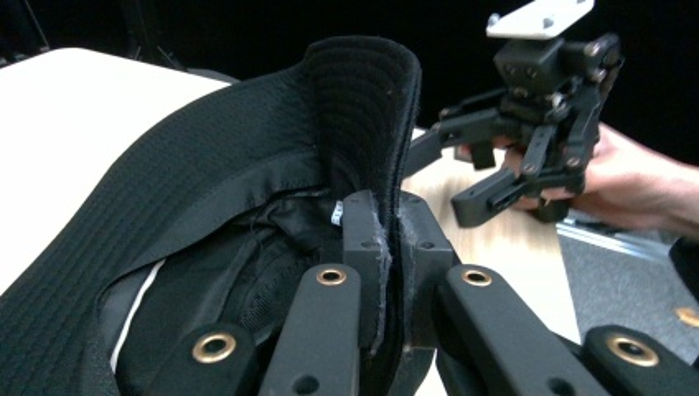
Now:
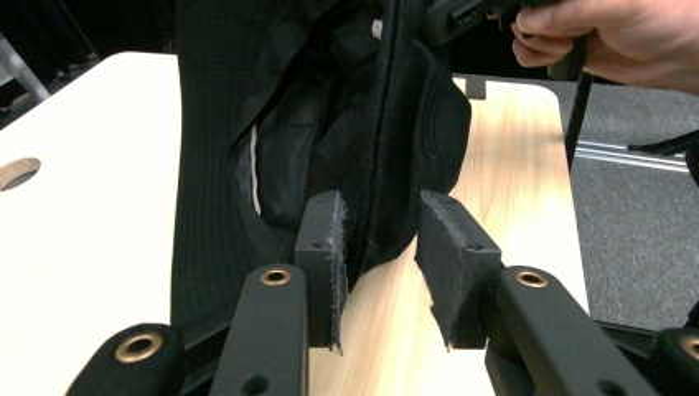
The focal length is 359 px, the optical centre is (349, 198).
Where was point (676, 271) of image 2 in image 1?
hidden
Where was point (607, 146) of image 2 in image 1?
hidden
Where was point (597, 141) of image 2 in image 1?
hidden
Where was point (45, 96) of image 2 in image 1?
out of view
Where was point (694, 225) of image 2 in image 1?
[631, 304]
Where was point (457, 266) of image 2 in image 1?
on the gripper
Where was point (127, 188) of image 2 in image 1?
[38, 209]
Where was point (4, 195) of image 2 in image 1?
out of view
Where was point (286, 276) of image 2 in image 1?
on the gripper
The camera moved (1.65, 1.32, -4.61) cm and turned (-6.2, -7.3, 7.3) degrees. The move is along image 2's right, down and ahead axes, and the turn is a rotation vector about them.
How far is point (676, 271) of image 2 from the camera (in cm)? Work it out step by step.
Same point in image 1: hidden, so can't triangulate
Depth by eye ≈ 95.6 cm
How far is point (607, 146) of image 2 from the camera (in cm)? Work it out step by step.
Same point in image 1: hidden, so can't triangulate
Depth by eye ≈ 128.7 cm
